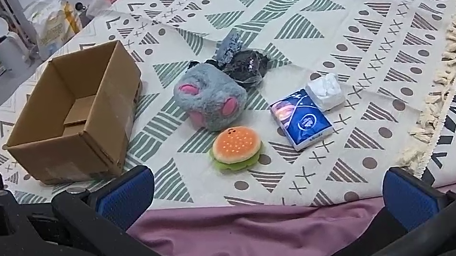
Compute the depth of the cardboard box near 82,83 in camera coordinates. No need to be exact. Reply in plain English.
Roughly 57 centimetres.

How far should the jaws open to grab the blue tissue pack near 303,122? No need to be exact. Reply in plain English.
5 centimetres wide.

Kindly provide the distance between the white tissue near 324,89 and the cardboard box near 82,83. No need to be exact. Reply in plain English.
About 41 centimetres, straight-line.

Does the white tissue near 324,89 stretch wider than 8 centimetres? (Y/N)
N.

Looking at this photo, what's the depth of the blue tissue pack near 303,122? No need to be exact. Reply in plain English.
The blue tissue pack near 303,122 sits about 44 centimetres away.

